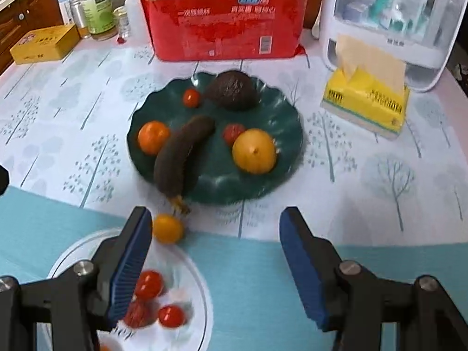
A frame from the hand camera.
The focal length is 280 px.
- If this picture were rotated 90 degrees counterclockwise, which of the white dispenser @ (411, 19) or the avocado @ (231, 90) would be further left?
- The white dispenser
- If this image were split down the middle into two tiles, which tile would hold the white dispenser, left or right?
- Right
- To make the white dispenser's bounding box enclose the avocado as well, do you extend it on the left or right side?
- Left
- Ranking the objects by how close they appear to the image's bottom edge, closest first, does the white dispenser rank above the avocado?
- No
